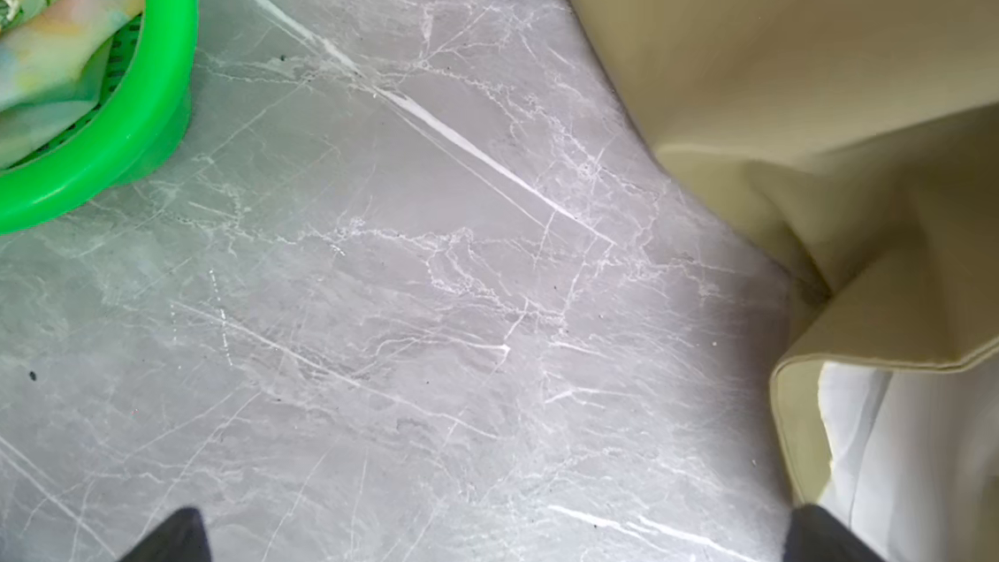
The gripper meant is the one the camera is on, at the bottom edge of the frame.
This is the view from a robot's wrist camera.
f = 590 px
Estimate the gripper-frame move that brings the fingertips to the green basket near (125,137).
left by 0.113 m; up by 0.024 m; forward by 0.105 m

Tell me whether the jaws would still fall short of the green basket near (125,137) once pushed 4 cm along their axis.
yes

